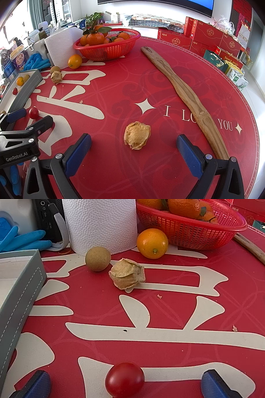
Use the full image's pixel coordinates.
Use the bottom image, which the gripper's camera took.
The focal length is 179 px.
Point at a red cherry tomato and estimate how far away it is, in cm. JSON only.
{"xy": [124, 379], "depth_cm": 9.5}
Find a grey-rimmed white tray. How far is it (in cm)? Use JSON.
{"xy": [13, 326], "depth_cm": 12.1}
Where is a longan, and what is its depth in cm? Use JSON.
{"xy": [97, 259], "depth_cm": 16.1}
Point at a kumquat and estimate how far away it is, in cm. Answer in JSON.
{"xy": [152, 243], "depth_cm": 16.7}
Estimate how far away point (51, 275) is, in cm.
17.6
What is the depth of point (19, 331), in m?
0.129
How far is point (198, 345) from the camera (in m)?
0.127
